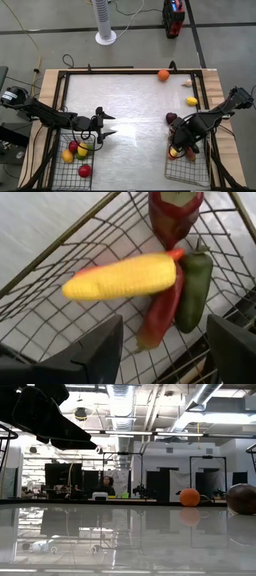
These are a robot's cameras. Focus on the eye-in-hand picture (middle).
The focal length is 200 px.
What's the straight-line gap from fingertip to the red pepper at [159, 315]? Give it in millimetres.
134
